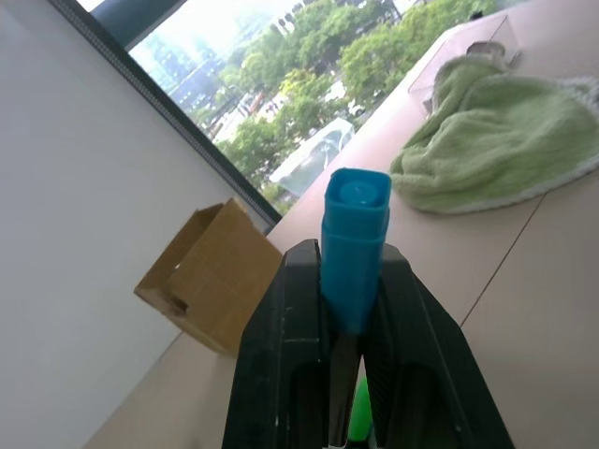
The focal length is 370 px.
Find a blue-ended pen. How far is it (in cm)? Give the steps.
Position in the image: (356, 235)
Opposite edges: (343, 330), (361, 169)
Apparent size = sqrt((361 - 343)**2 + (330 - 169)**2) = 162 px
Real size ~ 3.0 cm
Distance = focal length * real size / apparent size = 370 * 3.0 / 162 = 6.9 cm
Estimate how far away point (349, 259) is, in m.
0.064
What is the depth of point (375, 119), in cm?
67.6
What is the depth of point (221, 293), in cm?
38.1
